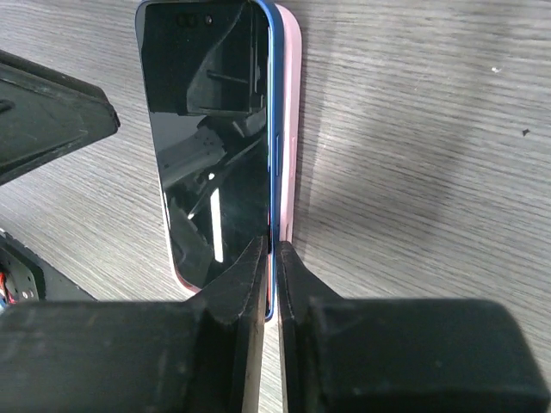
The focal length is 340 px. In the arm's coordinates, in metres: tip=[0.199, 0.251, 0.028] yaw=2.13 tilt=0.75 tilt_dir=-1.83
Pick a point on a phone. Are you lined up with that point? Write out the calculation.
Phone: pixel (211, 55)
Where the gripper would land if lowered vertically: (270, 246)
Offset right in the picture ≈ -0.022 m
Offset up in the picture ≈ 0.078 m
Picture right, in the arm's axes = (cos(yaw), sin(yaw)) = (cos(2.13), sin(2.13)) = (-0.531, 0.848)
Picture up, in the arm's axes = (-sin(yaw), cos(yaw)) = (-0.848, -0.531)
Move = offset right × picture right + offset up × picture up = -0.022 × (-0.531, 0.848) + 0.078 × (-0.848, -0.531) = (-0.054, -0.060) m
New position = tip + move = (0.199, 0.251) + (-0.054, -0.060) = (0.145, 0.191) m
Distance to move = √((-0.054)² + (-0.060)²) = 0.081 m
Lined up (within 0.02 m)? 0.081 ≥ 0.02, so no
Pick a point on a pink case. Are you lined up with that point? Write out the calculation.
Pink case: pixel (294, 38)
Where the gripper would land if lowered vertically: (270, 246)
Offset right in the picture ≈ 0.008 m
Offset up in the picture ≈ 0.084 m
Picture right, in the arm's axes = (cos(yaw), sin(yaw)) = (cos(2.13), sin(2.13)) = (-0.531, 0.848)
Picture up, in the arm's axes = (-sin(yaw), cos(yaw)) = (-0.848, -0.531)
Move = offset right × picture right + offset up × picture up = 0.008 × (-0.531, 0.848) + 0.084 × (-0.848, -0.531) = (-0.075, -0.038) m
New position = tip + move = (0.199, 0.251) + (-0.075, -0.038) = (0.124, 0.213) m
Distance to move = √((-0.075)² + (-0.038)²) = 0.084 m
Lined up (within 0.02 m)? 0.084 ≥ 0.02, so no
